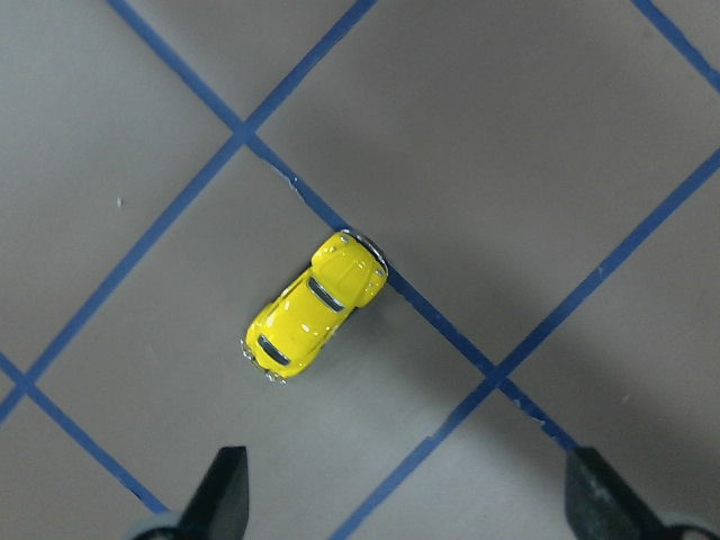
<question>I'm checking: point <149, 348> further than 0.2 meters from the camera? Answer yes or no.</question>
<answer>Yes.</answer>
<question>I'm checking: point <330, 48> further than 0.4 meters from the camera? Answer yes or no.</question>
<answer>No.</answer>
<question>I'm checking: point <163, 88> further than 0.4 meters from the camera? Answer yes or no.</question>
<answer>No.</answer>
